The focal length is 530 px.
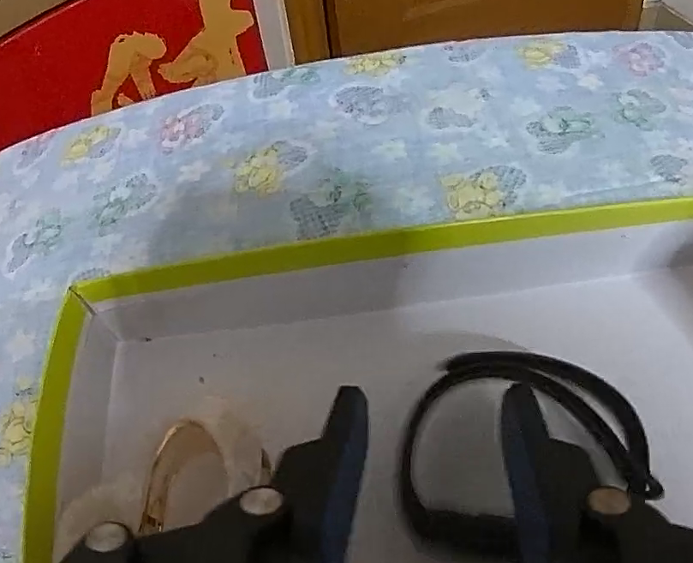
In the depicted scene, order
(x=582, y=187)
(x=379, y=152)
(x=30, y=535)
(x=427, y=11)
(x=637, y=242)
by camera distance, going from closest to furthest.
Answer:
1. (x=30, y=535)
2. (x=637, y=242)
3. (x=582, y=187)
4. (x=379, y=152)
5. (x=427, y=11)

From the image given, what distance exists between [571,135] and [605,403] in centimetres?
13.2

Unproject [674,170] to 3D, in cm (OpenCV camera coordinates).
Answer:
(14.0, -4.8, 19.2)

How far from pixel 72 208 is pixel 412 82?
0.176 meters

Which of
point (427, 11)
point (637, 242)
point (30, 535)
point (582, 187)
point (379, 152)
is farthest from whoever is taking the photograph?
point (427, 11)

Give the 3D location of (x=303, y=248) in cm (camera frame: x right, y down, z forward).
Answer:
(-1.2, -1.0, 15.2)

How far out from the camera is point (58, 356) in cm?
14.3

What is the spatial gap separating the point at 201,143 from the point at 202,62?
1.522ft

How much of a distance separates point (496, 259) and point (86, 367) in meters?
0.134

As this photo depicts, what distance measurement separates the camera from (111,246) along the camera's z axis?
0.684 ft

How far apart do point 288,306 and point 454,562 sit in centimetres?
9.1

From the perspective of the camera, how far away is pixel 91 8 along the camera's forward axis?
19.51 inches

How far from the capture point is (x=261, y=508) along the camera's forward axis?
0.261 ft

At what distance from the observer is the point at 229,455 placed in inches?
4.55

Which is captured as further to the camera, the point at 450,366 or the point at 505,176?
the point at 505,176

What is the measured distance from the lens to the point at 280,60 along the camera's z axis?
85.2 centimetres

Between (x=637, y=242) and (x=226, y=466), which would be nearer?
(x=226, y=466)

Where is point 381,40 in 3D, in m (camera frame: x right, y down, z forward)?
(0.052, -0.429, 0.873)

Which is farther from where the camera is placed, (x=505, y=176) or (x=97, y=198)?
(x=97, y=198)

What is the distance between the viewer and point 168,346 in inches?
6.79

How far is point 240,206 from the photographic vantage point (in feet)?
0.690

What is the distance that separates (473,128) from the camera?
0.221 metres

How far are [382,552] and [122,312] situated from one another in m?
0.108
